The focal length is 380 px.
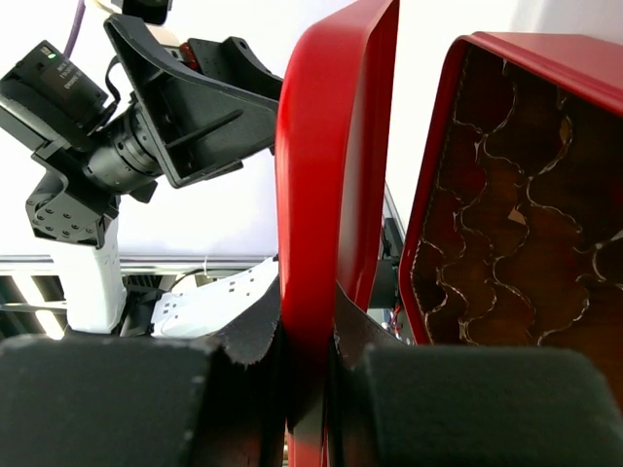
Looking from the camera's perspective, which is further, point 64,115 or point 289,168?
point 64,115

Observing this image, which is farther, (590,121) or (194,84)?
(194,84)

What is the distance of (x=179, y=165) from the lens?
22.4 cm

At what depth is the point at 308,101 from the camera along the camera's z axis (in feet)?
0.25

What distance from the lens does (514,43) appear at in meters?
0.16

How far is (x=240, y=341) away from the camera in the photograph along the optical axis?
0.08m

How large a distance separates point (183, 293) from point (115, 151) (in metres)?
0.26

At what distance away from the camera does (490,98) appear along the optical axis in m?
0.21

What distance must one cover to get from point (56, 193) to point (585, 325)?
0.36 m

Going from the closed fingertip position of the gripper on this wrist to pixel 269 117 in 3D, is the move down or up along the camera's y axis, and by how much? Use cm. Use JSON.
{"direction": "up", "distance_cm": 8.1}

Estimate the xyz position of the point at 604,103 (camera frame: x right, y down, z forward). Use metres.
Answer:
(0.080, -0.036, 0.104)

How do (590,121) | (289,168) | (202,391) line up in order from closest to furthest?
(202,391) < (289,168) < (590,121)

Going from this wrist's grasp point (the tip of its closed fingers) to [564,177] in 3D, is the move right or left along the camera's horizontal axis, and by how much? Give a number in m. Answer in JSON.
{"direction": "right", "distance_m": 0.097}

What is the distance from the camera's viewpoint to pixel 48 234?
34.4 cm

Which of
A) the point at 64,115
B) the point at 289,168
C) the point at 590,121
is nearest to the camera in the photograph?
the point at 289,168

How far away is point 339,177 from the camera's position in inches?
2.94

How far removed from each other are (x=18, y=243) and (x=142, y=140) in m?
0.73

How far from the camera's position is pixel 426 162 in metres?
0.24

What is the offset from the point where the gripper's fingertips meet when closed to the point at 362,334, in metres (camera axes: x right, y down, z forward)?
(0.014, 0.005, -0.061)

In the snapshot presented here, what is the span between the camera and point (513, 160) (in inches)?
6.84

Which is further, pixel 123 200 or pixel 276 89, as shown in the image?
pixel 123 200

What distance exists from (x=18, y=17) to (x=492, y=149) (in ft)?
2.36

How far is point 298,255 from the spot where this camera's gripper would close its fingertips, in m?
0.07

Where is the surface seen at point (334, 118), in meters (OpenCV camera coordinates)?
(0.004, -0.022, 0.074)

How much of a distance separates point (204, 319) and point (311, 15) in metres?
0.46

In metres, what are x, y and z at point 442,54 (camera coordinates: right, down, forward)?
(0.124, -0.171, 0.362)

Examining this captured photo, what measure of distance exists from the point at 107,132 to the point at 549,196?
0.29m
